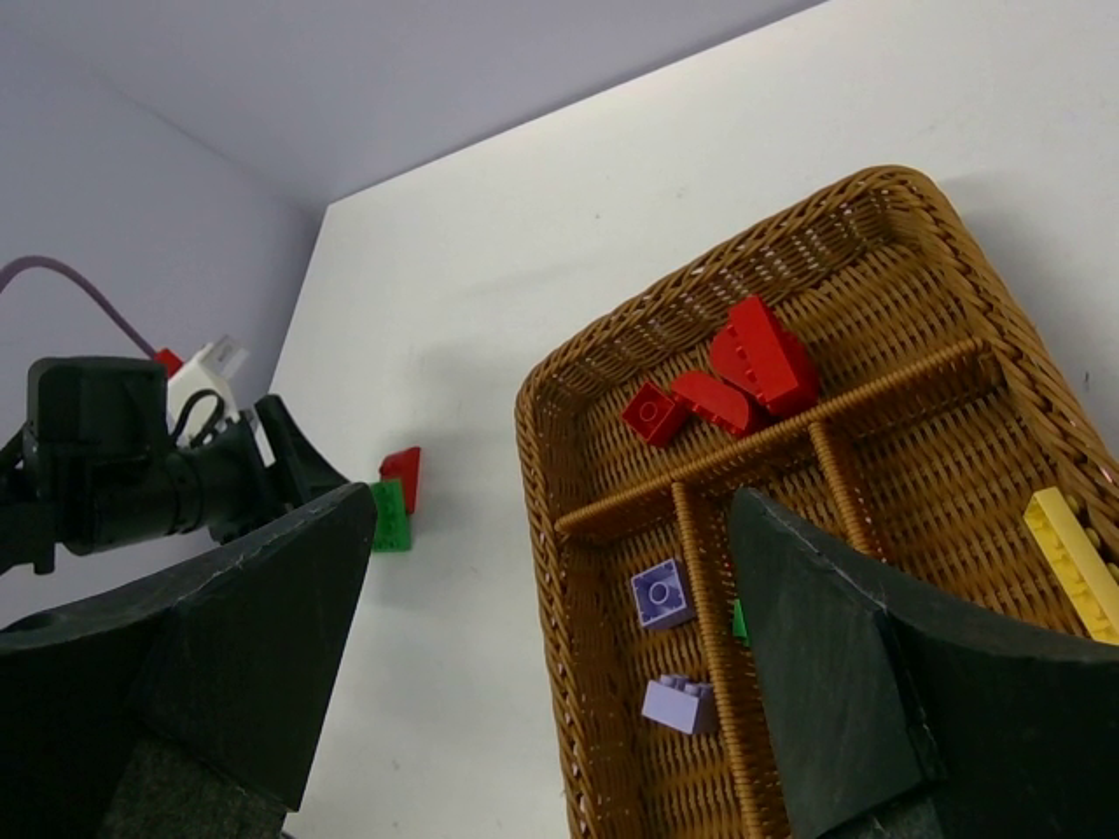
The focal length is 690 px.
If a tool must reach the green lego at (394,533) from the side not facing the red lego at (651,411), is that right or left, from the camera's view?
left
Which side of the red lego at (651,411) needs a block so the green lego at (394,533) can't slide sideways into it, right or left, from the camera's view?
left
